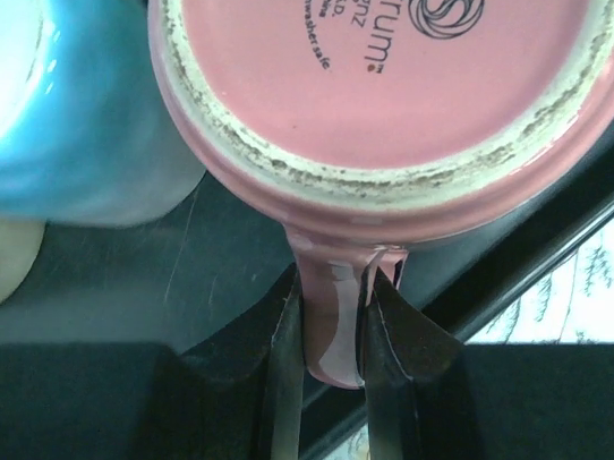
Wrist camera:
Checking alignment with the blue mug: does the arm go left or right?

Left

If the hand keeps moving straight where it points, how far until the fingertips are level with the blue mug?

0.4 in

